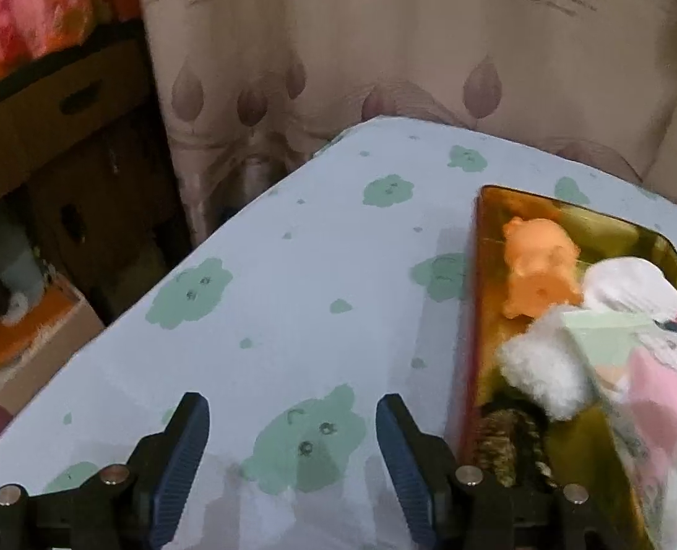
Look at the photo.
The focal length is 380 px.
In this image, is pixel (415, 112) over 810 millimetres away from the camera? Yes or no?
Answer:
no
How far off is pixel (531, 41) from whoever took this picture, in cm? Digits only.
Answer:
34.9
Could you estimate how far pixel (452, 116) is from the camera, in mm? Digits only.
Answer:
477
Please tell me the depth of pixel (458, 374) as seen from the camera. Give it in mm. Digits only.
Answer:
193
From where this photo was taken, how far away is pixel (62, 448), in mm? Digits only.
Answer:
147
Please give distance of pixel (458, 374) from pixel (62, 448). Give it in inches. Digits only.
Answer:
8.6
